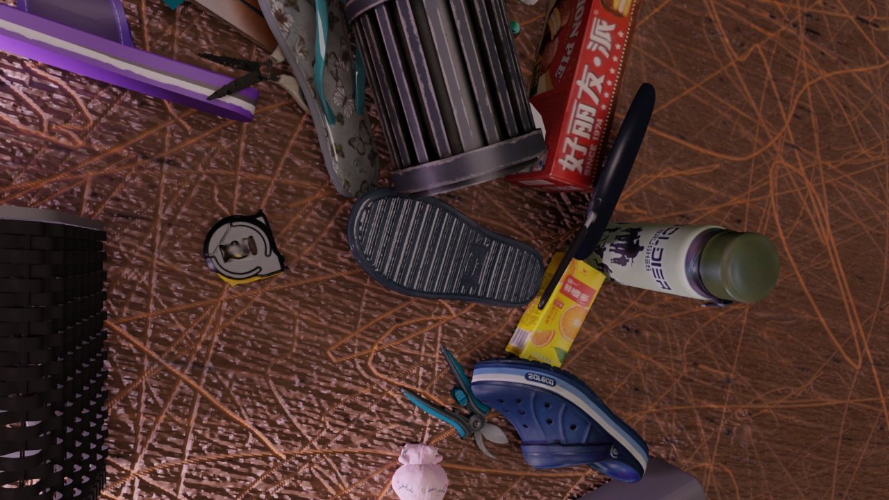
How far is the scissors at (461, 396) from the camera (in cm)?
72.9
